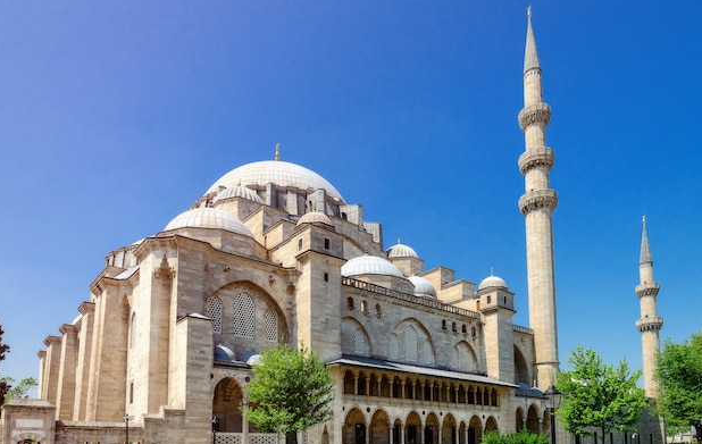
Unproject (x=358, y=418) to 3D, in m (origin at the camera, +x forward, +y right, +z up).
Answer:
(27.32, 0.32, -8.44)

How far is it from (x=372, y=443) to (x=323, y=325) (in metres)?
6.51

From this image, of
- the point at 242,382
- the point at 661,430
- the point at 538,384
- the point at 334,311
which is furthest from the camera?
the point at 661,430

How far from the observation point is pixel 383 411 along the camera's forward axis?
89.6ft

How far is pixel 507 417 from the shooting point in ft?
110

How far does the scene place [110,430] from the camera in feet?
63.0

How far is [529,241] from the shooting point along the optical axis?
39970 mm

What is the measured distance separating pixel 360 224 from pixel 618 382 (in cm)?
1888

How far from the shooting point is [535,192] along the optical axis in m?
39.7

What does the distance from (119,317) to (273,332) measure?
7058 mm

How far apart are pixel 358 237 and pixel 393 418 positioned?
13956 mm

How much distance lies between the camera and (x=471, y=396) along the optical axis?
106 ft

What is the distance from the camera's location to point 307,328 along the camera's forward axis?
83.9 feet

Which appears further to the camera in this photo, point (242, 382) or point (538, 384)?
point (538, 384)

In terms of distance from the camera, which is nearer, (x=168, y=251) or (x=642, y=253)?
(x=168, y=251)

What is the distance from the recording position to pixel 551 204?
3956 centimetres

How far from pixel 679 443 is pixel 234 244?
5623 centimetres

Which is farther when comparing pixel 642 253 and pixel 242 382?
pixel 642 253

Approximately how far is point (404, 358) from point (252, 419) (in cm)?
1218

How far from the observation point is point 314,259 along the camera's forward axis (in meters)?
26.5

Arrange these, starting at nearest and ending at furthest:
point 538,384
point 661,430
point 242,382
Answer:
point 242,382 < point 538,384 < point 661,430

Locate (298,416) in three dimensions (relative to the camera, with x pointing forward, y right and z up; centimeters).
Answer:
(2115, -176, -645)

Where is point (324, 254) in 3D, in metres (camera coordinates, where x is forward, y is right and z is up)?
(26.78, -1.12, -1.39)
